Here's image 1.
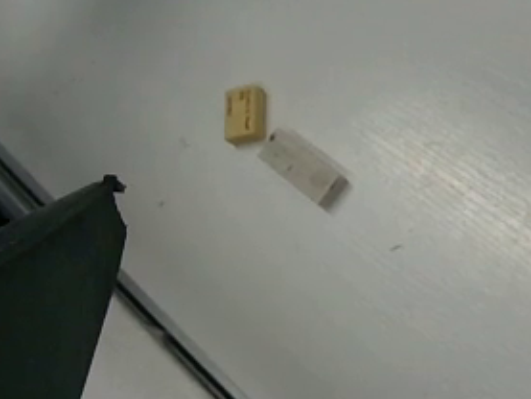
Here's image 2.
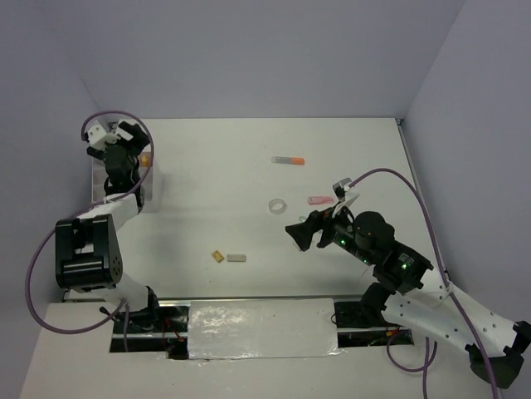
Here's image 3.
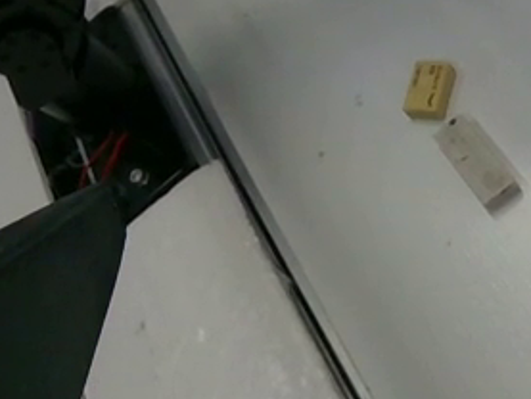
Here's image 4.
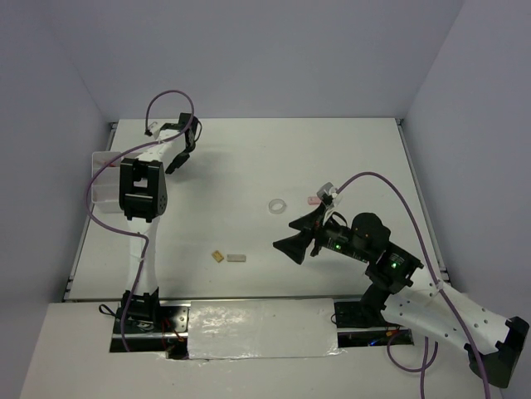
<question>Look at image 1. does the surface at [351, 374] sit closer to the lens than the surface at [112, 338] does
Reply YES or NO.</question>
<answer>YES</answer>
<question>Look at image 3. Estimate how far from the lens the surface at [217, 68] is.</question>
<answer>I'd estimate 54.0cm.</answer>
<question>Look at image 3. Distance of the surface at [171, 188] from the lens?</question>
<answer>50.7cm.</answer>
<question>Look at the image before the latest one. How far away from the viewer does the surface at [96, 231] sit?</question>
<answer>That's 14.2cm.</answer>
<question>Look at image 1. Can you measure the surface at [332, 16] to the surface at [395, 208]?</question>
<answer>roughly 13.2cm</answer>
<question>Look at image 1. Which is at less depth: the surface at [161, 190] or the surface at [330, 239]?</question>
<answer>The surface at [330, 239], I think.</answer>
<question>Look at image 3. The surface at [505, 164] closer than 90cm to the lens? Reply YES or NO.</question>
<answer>YES</answer>
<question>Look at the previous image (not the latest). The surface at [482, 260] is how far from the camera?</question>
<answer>Depth: 37.5cm.</answer>
